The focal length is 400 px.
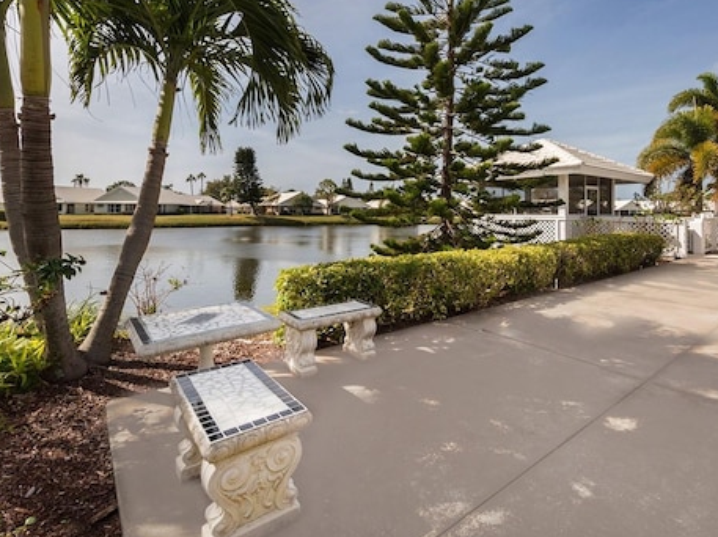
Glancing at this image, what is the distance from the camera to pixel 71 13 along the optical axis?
3.34 m

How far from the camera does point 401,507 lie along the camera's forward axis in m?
1.79

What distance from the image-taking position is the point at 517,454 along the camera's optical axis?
7.16 ft

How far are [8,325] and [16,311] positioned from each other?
2.80 feet

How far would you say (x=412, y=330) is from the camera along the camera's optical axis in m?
4.39

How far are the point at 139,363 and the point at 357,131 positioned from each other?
18.6 ft

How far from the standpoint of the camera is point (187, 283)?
19.2 ft

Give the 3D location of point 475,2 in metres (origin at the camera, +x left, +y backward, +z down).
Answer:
(-2.00, -6.59, -4.62)

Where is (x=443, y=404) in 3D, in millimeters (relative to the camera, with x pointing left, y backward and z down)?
(-558, -2731, 890)

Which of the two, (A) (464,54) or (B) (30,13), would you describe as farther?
(A) (464,54)

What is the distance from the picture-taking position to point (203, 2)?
307cm

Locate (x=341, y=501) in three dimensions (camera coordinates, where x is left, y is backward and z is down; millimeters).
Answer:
(80, -1814, 1012)

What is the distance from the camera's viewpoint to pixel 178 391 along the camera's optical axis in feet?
6.13

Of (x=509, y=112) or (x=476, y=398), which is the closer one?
(x=476, y=398)

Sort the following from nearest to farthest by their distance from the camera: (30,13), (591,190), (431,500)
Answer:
(431,500) < (30,13) < (591,190)

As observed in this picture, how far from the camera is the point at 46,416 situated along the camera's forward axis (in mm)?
2514

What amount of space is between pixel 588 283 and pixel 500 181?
2504 millimetres

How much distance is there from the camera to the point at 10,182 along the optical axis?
2826 millimetres

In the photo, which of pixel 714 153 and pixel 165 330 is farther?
pixel 714 153

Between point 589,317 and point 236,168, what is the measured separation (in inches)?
1831

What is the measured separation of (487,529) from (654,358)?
277cm

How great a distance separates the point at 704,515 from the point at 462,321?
3014mm

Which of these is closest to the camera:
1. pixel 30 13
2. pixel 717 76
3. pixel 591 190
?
pixel 30 13
